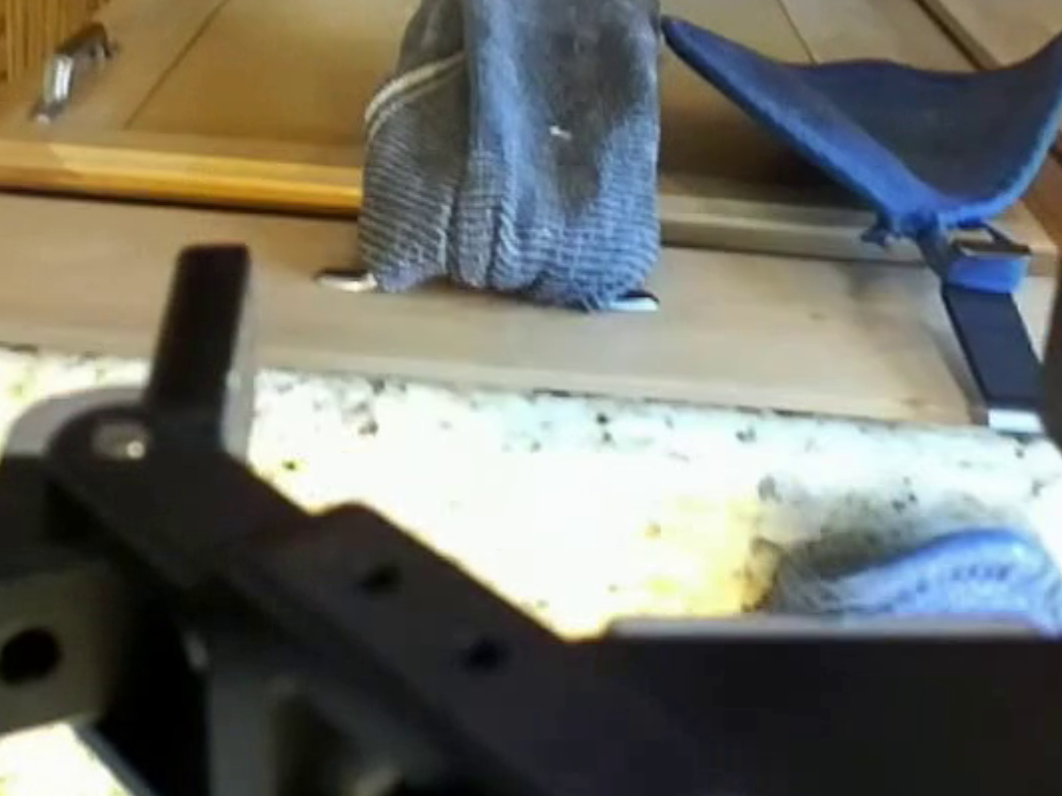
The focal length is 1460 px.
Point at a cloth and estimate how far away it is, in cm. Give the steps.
Location: (510, 118)
Edges: (386, 83), (657, 100)
Span in the image = √((657 - 386)² + (100 - 83)²) = 272 px
Actual span ≈ 11.2 cm
Distance from the camera = focal length × actual span / span in the image = 1460 × 11.2 / 272 = 60.1 cm
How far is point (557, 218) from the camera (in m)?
0.53
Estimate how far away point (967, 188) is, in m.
0.58
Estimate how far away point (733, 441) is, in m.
0.43
